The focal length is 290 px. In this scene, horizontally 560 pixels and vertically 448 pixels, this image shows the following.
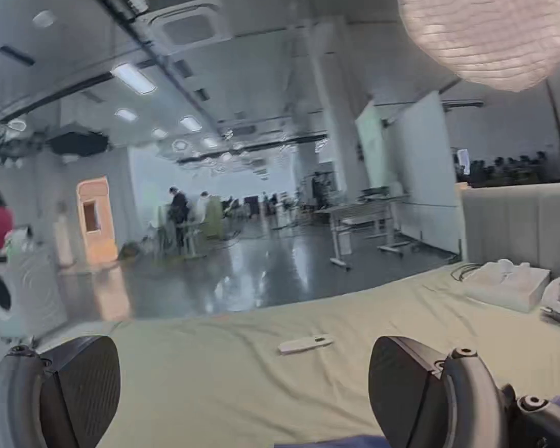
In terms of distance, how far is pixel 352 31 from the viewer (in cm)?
617.1

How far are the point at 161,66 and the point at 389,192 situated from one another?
13.983 ft

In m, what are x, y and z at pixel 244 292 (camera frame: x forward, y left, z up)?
(3.246, 0.399, -0.789)

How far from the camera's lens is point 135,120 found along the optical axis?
7.029m

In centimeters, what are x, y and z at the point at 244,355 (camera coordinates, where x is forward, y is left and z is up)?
(85.1, 10.3, -41.3)

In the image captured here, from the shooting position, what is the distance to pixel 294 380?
0.676 metres

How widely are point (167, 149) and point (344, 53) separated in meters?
5.244

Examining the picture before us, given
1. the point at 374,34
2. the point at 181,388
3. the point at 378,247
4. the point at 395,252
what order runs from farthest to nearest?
the point at 374,34 → the point at 378,247 → the point at 395,252 → the point at 181,388

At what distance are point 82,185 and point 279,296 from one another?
6807mm

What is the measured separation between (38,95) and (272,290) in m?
7.042

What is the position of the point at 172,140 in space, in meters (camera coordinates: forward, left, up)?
(7.401, 2.939, 2.304)

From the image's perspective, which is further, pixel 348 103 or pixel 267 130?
pixel 267 130

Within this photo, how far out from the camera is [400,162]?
165.31 inches

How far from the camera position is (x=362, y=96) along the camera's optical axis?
20.107ft

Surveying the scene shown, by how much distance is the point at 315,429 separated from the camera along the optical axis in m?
0.484

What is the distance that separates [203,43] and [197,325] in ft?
12.247

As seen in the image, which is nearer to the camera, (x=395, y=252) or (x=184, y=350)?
(x=184, y=350)

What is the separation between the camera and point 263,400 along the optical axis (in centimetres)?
60.8

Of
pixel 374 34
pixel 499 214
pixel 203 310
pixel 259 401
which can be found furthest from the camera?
pixel 374 34

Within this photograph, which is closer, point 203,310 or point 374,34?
point 203,310

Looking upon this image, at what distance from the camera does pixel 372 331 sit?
0.862 meters

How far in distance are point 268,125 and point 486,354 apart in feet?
25.778

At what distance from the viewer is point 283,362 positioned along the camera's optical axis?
30.45 inches
